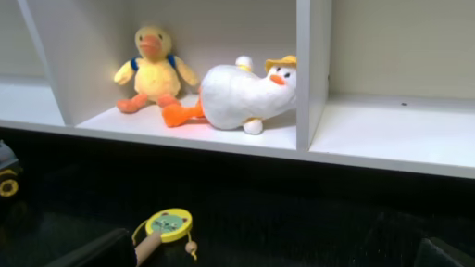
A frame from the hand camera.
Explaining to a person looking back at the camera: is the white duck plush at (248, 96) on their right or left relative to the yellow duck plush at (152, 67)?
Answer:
left
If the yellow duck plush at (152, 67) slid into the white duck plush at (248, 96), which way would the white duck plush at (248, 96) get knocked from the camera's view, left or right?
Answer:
right
